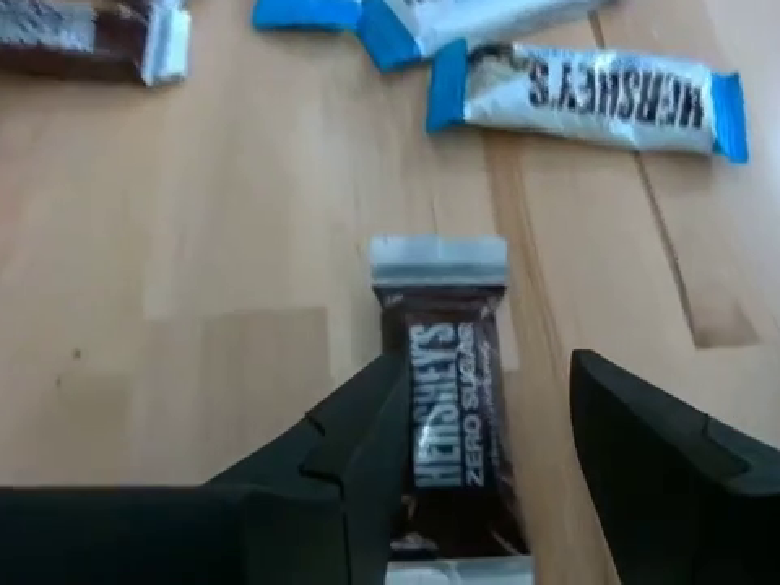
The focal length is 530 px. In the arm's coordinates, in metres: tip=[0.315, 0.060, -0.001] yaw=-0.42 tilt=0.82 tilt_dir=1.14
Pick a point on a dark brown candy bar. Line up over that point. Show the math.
Dark brown candy bar: pixel (449, 426)
Going straight down, the gripper lands at: (502, 385)
Gap right in the image ~ -0.011 m
Gap up in the image ~ -0.009 m
Image right, in the arm's axes = (cos(yaw), sin(yaw)) = (cos(-0.42), sin(-0.42)) = (0.913, -0.408)
Image up, in the arm's axes = (-sin(yaw), cos(yaw)) = (0.408, 0.913)
Move = gap right * image right + gap up * image up = -0.011 * (0.913, -0.408) + (-0.009) * (0.408, 0.913) = (-0.014, -0.004) m
Target = tip + move = (0.315, 0.060) + (-0.014, -0.004) = (0.301, 0.056) m
Distance to move = sqrt((-0.014)**2 + (-0.004)**2) = 0.015 m
Lined up already (within 0.02 m)? 0.015 < 0.02, so yes
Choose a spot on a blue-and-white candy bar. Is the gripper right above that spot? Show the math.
Blue-and-white candy bar: pixel (589, 96)
Going straight down, the gripper lands at: (502, 385)
Gap right in the image ~ 0.025 m
Gap up in the image ~ 0.078 m
Image right, in the arm's axes = (cos(yaw), sin(yaw)) = (cos(-0.42), sin(-0.42)) = (0.913, -0.408)
Image up, in the arm's axes = (-sin(yaw), cos(yaw)) = (0.408, 0.913)
Move = gap right * image right + gap up * image up = 0.025 * (0.913, -0.408) + 0.078 * (0.408, 0.913) = (0.055, 0.061) m
Target = tip + move = (0.315, 0.060) + (0.055, 0.061) = (0.370, 0.121) m
Distance to move = sqrt(0.055**2 + 0.061**2) = 0.082 m
Lined up (within 0.02 m)? 0.082 >= 0.02, so no
